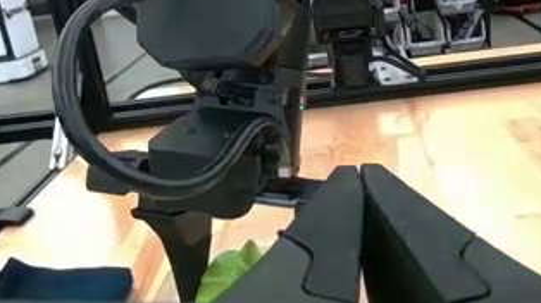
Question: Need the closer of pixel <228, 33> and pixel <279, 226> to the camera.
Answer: Pixel <228, 33>

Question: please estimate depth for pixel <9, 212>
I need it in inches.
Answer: 22.8 inches

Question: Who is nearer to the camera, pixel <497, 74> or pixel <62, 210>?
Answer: Pixel <62, 210>

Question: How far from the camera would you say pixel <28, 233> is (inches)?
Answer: 21.6 inches

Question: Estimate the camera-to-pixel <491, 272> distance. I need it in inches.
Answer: 2.5 inches

